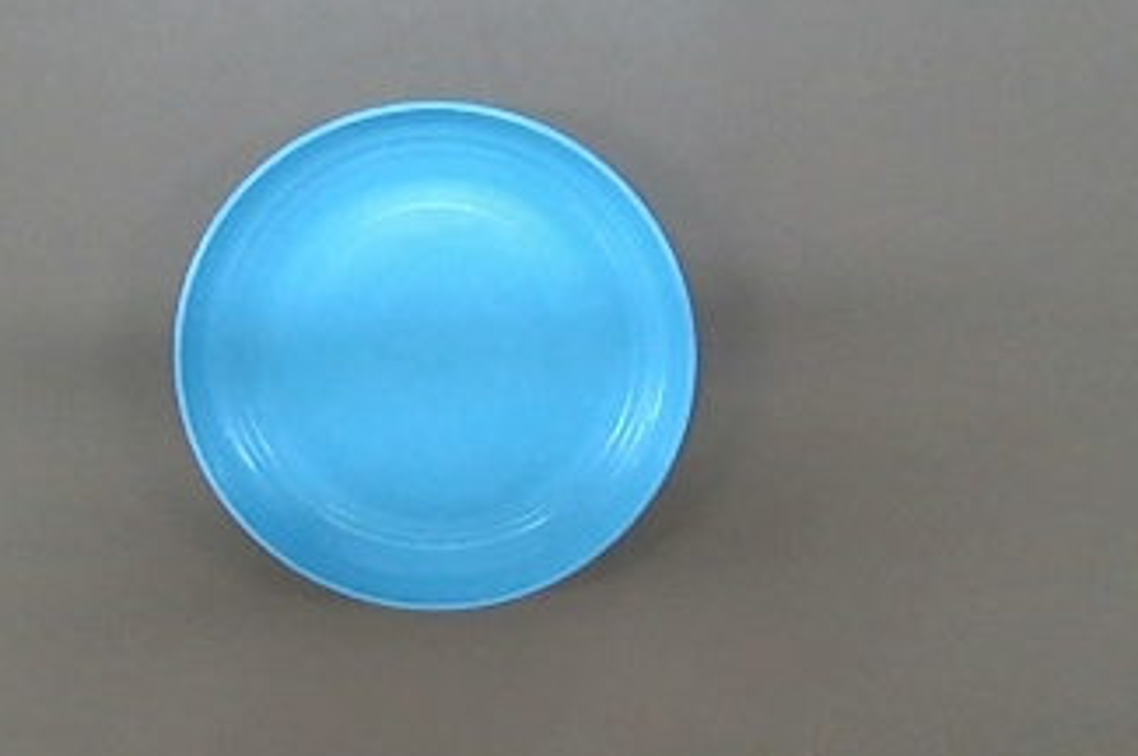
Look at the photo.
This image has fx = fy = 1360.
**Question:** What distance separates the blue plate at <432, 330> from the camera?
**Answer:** about 534 millimetres

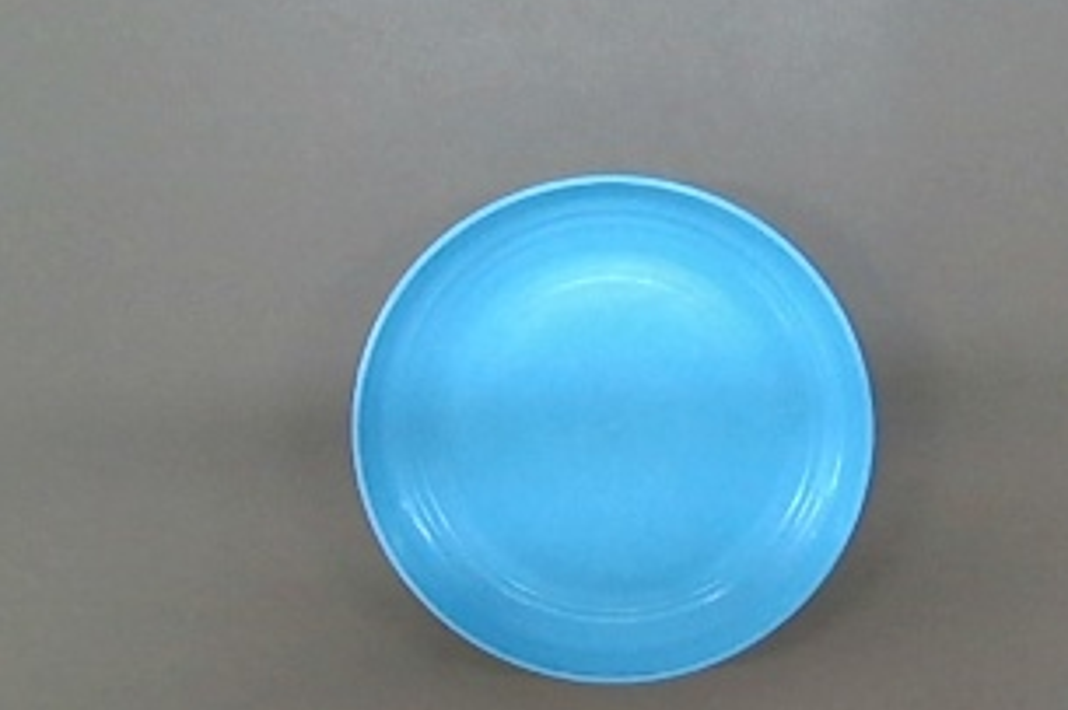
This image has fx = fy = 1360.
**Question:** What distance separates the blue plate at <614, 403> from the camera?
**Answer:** about 534 millimetres

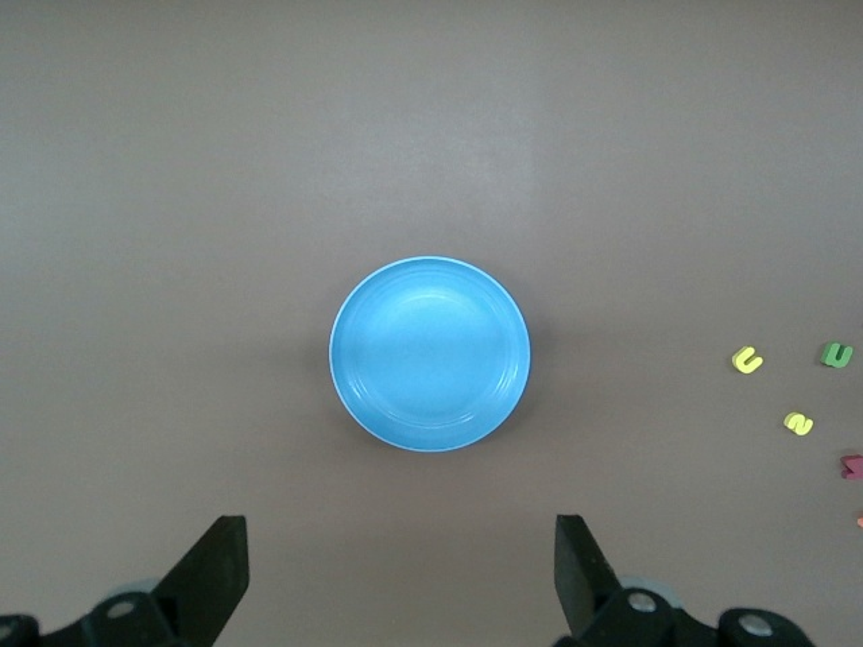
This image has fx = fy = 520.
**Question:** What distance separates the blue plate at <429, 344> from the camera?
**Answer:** about 534 millimetres

